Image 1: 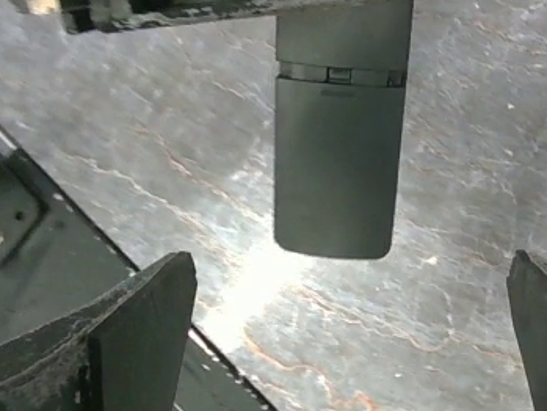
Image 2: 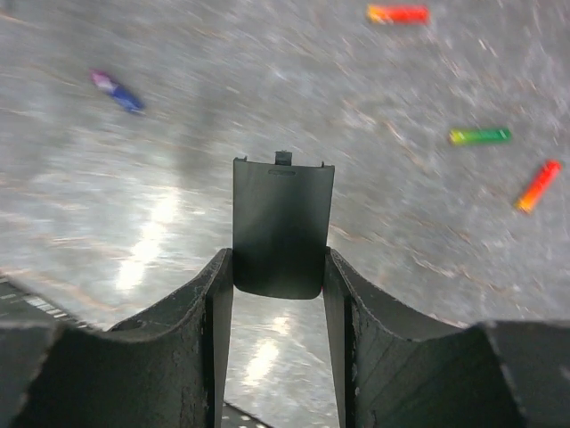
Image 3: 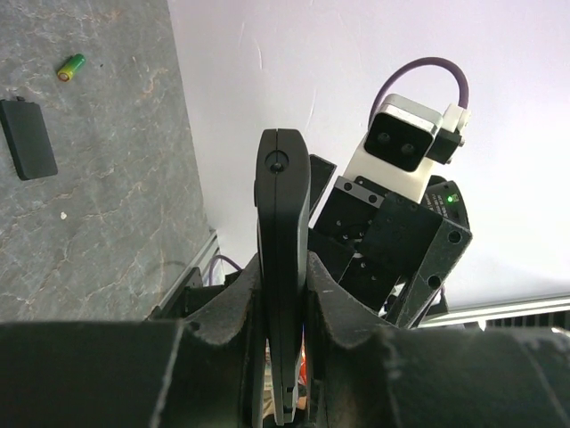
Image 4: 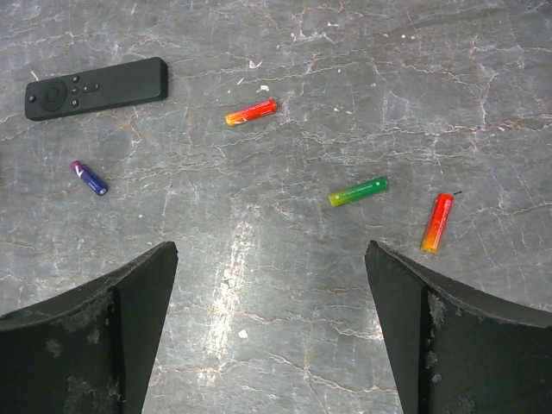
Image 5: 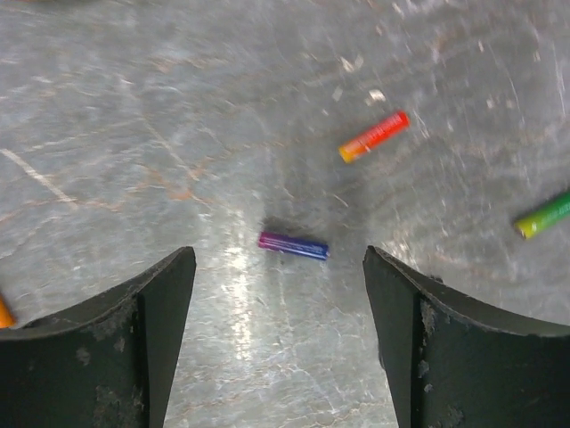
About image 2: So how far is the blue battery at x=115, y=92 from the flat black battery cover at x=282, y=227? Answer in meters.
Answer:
0.198 meters
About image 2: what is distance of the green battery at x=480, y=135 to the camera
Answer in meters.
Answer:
0.256 meters
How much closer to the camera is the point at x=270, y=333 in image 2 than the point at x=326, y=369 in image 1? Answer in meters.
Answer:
0.075 meters
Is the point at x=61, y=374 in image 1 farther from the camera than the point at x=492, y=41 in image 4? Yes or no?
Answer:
no
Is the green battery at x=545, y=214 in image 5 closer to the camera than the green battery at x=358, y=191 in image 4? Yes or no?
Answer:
yes
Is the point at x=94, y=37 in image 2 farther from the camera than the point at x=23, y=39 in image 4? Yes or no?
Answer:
no
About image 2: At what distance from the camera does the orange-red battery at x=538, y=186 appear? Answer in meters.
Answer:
0.259 meters
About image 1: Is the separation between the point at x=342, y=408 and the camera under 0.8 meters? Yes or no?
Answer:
yes
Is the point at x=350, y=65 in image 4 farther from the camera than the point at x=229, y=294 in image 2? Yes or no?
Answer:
yes
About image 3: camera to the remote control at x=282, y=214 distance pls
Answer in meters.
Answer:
0.086 meters
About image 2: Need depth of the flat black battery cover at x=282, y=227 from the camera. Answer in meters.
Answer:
0.140 meters
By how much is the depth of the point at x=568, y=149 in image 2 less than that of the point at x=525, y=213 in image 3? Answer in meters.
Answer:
0.552 meters
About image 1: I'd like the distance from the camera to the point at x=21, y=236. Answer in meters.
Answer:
0.416 meters
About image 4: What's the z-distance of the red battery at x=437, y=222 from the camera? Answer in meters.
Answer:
0.236 meters
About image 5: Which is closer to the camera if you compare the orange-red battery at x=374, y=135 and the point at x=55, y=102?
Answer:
the orange-red battery at x=374, y=135
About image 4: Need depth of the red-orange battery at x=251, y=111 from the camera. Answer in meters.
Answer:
0.276 meters
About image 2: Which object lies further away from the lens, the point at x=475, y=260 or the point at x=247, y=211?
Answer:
the point at x=475, y=260
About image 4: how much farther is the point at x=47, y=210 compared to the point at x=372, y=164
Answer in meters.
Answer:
0.065 meters
